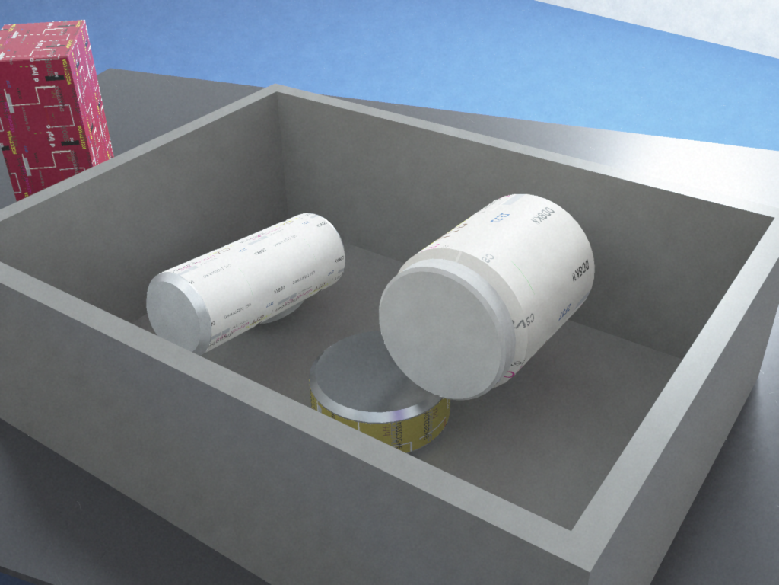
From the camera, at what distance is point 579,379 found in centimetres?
56.0

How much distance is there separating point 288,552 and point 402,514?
9.4 cm

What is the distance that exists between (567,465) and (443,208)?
0.220 metres

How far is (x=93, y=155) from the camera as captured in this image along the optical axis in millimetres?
702

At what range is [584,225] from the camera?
570 millimetres

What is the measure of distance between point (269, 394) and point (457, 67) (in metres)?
2.724

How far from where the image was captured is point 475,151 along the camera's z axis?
0.593 m

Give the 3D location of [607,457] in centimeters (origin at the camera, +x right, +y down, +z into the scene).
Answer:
(12.6, 9.5, 50.2)

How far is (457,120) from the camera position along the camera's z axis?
926mm

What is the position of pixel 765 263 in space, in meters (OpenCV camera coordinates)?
(0.197, -0.015, 0.455)

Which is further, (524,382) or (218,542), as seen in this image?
(524,382)

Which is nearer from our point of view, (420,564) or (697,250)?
(420,564)

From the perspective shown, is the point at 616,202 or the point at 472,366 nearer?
the point at 472,366

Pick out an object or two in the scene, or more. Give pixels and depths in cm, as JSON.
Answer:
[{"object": "box", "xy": [49, 105], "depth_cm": 66.5}]

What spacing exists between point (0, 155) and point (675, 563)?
0.741 metres

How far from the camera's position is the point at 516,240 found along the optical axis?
0.473m

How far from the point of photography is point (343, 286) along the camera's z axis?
656 mm

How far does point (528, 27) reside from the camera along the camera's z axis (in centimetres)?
332.2
